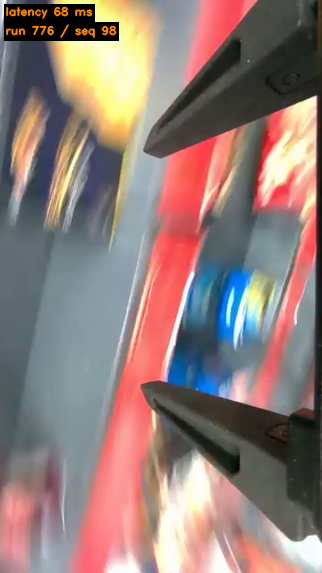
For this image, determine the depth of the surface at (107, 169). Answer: 252mm
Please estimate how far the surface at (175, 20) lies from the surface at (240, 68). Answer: 213mm
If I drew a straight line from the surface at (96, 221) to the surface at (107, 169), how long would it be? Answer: 45mm
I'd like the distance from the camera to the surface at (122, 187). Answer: 251mm
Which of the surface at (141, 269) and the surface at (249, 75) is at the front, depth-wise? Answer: the surface at (249, 75)
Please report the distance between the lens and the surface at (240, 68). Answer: 78mm
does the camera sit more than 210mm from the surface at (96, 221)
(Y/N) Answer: Y
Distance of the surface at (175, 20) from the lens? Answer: 228mm
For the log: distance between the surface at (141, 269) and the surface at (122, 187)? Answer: 72mm
